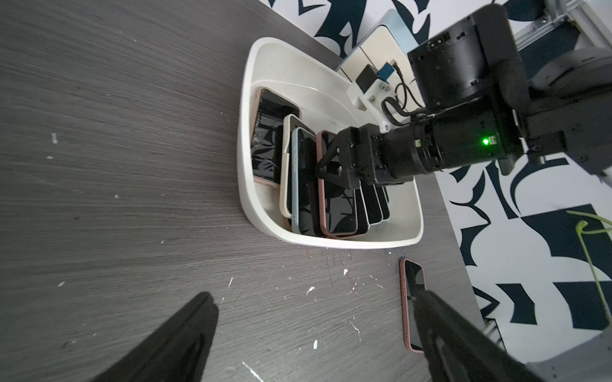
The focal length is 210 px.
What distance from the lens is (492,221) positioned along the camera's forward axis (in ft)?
2.16

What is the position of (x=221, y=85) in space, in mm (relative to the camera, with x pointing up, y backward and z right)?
(138, -318, -134)

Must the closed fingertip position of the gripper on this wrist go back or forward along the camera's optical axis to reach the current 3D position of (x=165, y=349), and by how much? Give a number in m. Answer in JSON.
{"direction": "back", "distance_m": 0.028}

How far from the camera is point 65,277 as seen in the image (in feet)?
0.56

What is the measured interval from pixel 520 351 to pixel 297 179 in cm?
79.9

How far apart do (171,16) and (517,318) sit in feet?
3.33

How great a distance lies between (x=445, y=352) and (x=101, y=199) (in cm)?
27.4

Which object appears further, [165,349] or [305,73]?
[305,73]

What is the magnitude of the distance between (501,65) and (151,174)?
330mm

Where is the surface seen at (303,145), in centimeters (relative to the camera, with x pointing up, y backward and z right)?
(5.4, -31.9, -1.2)

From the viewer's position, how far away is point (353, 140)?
25.0cm

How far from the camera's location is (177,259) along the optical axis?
0.712 ft

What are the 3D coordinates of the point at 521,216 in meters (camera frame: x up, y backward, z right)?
(-0.088, -0.608, 0.600)

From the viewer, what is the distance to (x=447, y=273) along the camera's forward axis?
0.55 meters

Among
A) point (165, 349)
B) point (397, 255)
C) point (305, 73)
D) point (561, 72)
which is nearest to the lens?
point (165, 349)

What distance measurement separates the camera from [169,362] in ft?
0.23

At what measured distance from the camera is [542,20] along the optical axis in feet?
1.88

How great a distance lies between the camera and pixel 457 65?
170mm

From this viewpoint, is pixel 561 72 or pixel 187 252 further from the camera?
pixel 187 252

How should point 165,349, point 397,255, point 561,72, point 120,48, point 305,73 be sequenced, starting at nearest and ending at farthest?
point 165,349 → point 561,72 → point 120,48 → point 305,73 → point 397,255

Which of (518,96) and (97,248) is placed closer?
(518,96)

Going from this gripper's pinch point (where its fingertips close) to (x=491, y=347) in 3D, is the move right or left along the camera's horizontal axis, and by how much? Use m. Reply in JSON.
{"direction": "right", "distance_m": 0.054}

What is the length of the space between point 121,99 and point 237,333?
27.0 centimetres

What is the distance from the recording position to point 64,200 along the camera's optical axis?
7.19 inches

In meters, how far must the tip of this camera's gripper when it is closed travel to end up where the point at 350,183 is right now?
0.17

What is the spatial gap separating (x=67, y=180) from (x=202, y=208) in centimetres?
11.1

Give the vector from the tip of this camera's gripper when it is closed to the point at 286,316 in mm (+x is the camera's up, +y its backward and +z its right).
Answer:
(-104, -171, -31)
